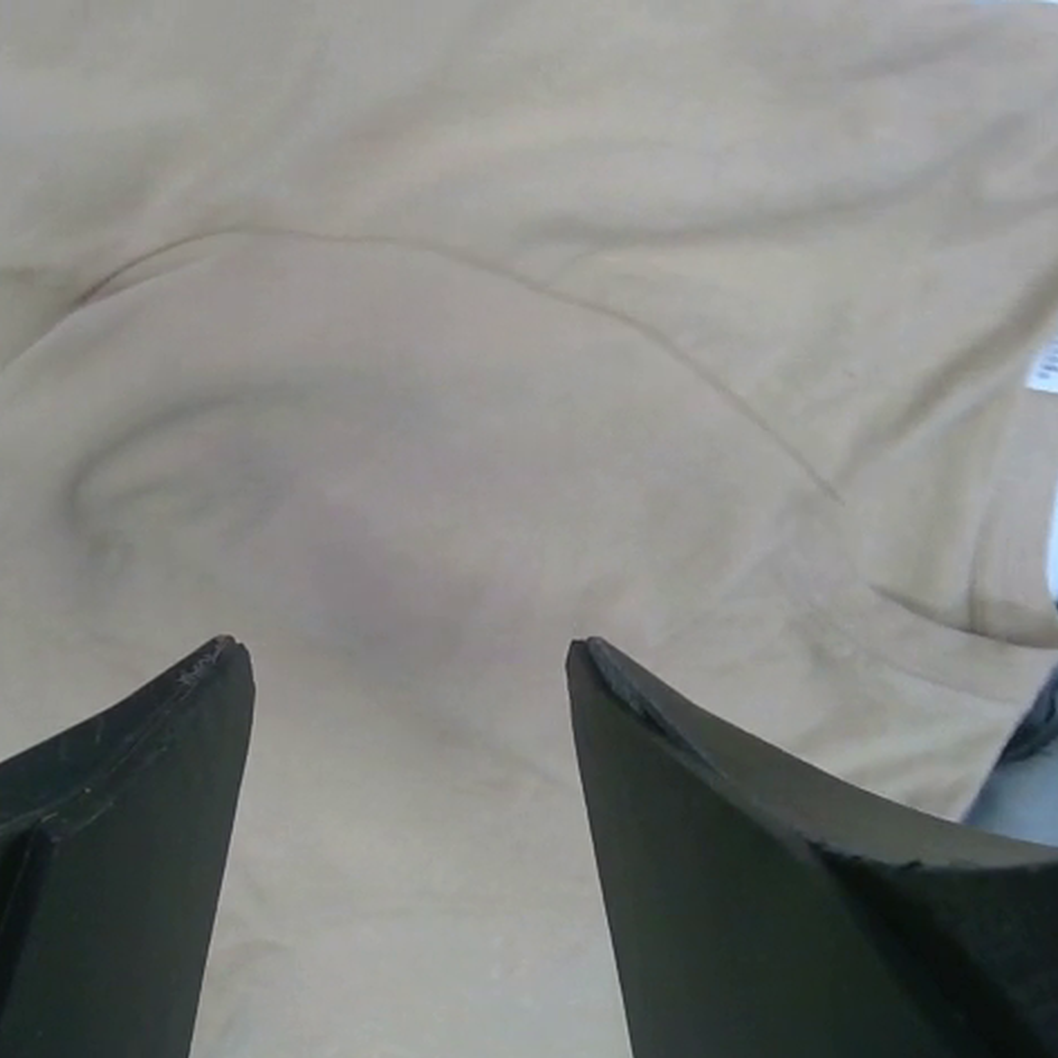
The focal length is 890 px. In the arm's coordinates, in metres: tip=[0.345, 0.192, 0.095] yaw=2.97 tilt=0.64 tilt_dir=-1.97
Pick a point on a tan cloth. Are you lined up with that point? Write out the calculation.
Tan cloth: pixel (503, 330)
Going straight down, the gripper lands at: (358, 545)
Error right in the image ≈ 0.036 m
Error up in the image ≈ 0.054 m
Image right, in the arm's axes = (cos(yaw), sin(yaw)) = (cos(2.97), sin(2.97)) = (-0.985, 0.171)
Image up, in the arm's axes = (-sin(yaw), cos(yaw)) = (-0.171, -0.985)
Move = error right × image right + error up × image up = 0.036 × (-0.985, 0.171) + 0.054 × (-0.171, -0.985) = (-0.045, -0.047) m
Target = tip + move = (0.345, 0.192) + (-0.045, -0.047) = (0.300, 0.145) m
Length of the move = √((-0.045)² + (-0.047)²) = 0.065 m
Lined up (within 0.02 m)? 0.065 ≥ 0.02, so no
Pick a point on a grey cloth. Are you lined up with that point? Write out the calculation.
Grey cloth: pixel (1047, 794)
Going straight down, the gripper lands at: (358, 545)
Error right in the image ≈ 0.194 m
Error up in the image ≈ -0.074 m
Image right, in the arm's axes = (cos(yaw), sin(yaw)) = (cos(2.97), sin(2.97)) = (-0.985, 0.171)
Image up, in the arm's axes = (-sin(yaw), cos(yaw)) = (-0.171, -0.985)
Move = error right × image right + error up × image up = 0.194 × (-0.985, 0.171) + (-0.074) × (-0.171, -0.985) = (-0.178, 0.106) m
Target = tip + move = (0.345, 0.192) + (-0.178, 0.106) = (0.167, 0.298) m
Length of the move = √((-0.178)² + 0.106²) = 0.207 m
Lined up (within 0.02 m)? 0.207 ≥ 0.02, so no
